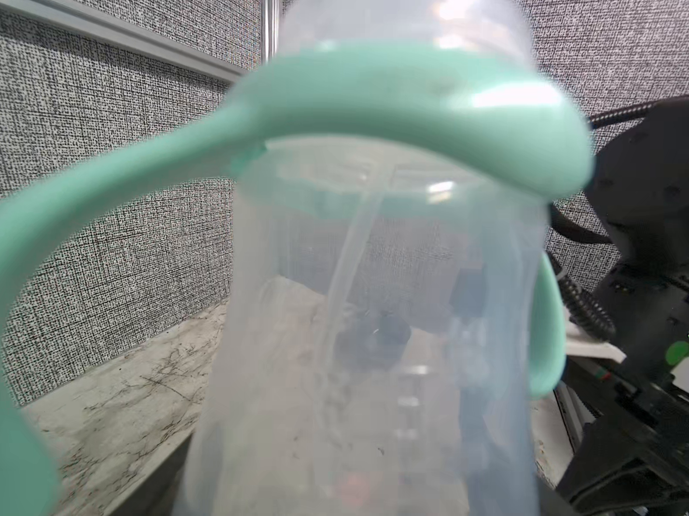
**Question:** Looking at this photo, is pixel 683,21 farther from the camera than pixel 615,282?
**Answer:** yes

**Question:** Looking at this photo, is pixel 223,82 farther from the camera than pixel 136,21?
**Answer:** yes

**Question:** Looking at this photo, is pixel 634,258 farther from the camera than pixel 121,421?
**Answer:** no

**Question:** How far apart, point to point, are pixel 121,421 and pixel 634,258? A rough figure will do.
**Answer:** That's roughly 53 centimeters.

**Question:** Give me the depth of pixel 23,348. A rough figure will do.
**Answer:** Approximately 39 centimeters.

